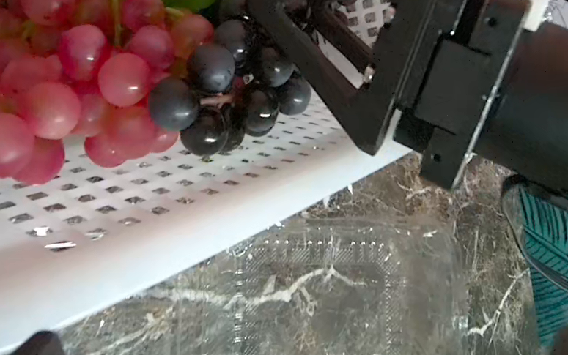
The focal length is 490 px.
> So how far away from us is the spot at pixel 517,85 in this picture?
15.3 centimetres
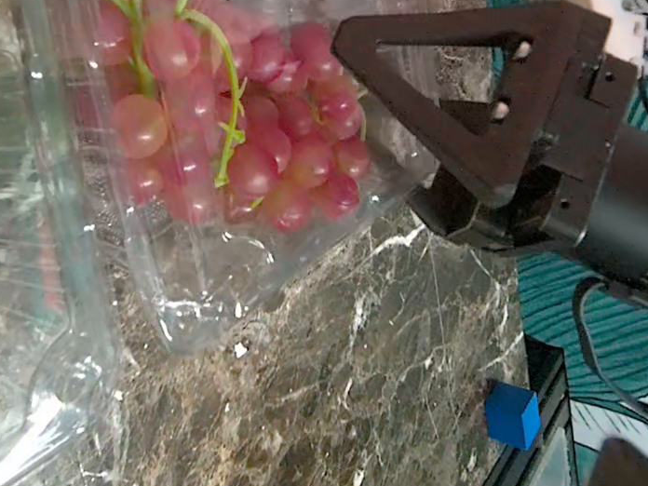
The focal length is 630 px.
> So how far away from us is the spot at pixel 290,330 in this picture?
33.8 centimetres
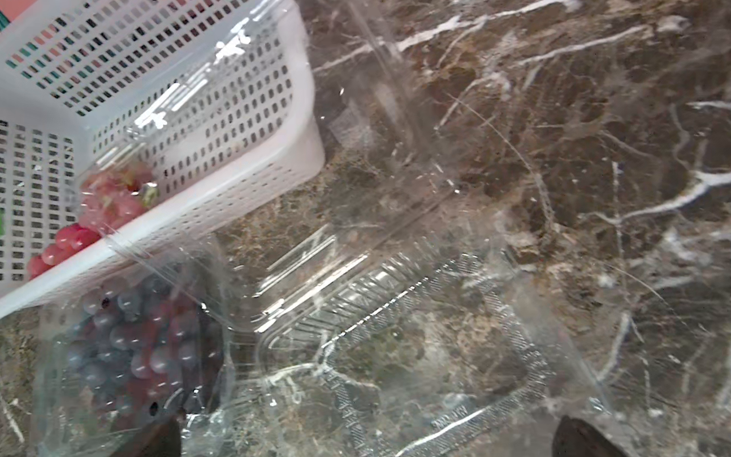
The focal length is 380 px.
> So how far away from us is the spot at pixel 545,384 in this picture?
23.5 centimetres
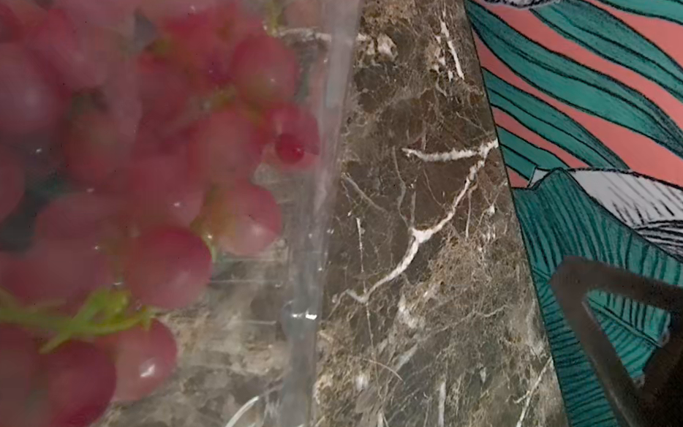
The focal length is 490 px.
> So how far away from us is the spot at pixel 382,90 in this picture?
27.5 centimetres
